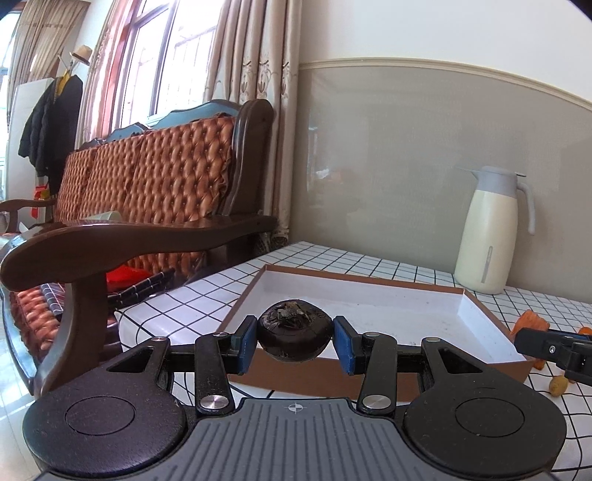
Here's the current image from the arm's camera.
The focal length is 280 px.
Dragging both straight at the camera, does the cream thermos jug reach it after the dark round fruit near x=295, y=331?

Yes

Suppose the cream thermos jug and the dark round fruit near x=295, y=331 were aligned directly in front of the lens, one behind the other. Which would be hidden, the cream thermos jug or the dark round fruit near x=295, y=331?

The cream thermos jug

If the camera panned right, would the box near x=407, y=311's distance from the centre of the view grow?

No

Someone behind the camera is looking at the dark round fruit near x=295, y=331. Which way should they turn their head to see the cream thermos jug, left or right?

Right

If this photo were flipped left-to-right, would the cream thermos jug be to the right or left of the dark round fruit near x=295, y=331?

Left

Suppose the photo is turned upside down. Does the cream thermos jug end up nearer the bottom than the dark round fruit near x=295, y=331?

Yes

